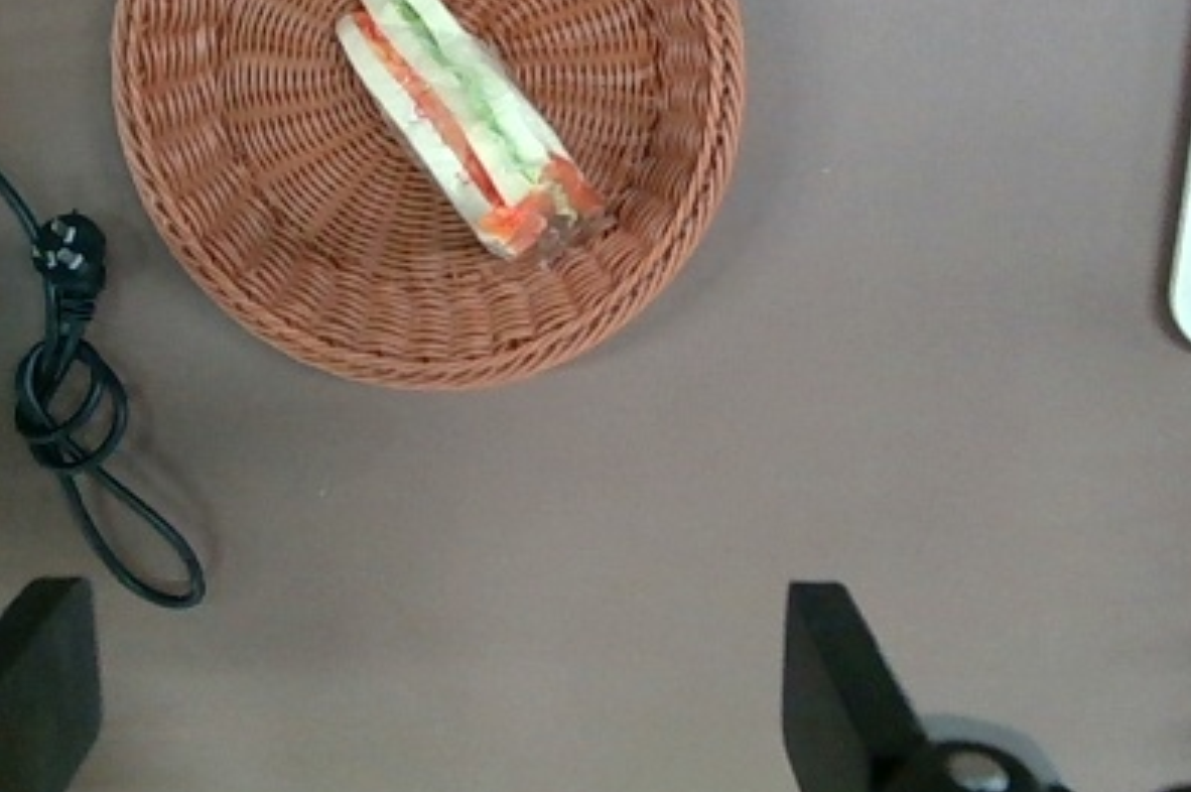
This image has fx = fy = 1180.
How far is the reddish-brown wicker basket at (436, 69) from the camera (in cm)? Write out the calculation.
Actual span: about 28.8 cm
Opposite edges: (116, 69), (742, 69)
Span in the image = 742 - 116 = 626 px
Distance from the camera = focal length * actual span / span in the image = 1180 * 28.8 / 626 = 54.3 cm
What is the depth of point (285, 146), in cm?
58.7
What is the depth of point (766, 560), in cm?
63.3
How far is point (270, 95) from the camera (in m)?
0.583
